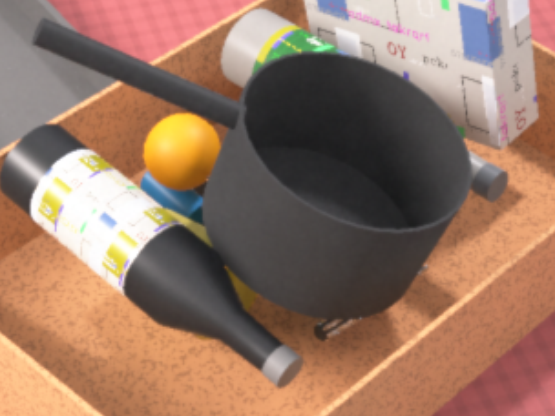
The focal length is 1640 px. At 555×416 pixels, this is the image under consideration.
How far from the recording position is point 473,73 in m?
1.471

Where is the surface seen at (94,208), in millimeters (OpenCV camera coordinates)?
(-148, 1, 1334)

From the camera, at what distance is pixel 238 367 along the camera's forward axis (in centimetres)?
140.7

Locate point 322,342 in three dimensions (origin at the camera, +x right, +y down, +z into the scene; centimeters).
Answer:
(3.9, 11.7, 143.0)

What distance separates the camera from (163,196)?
1.507 meters

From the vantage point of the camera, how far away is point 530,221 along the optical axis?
1.548 meters

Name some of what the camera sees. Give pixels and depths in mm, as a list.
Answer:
- bottle [136, 245]: 1313 mm

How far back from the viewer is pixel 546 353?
1.430 meters

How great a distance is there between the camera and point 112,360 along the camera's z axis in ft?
4.627

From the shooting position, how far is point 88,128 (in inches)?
58.81

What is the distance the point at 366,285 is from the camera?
4.295ft
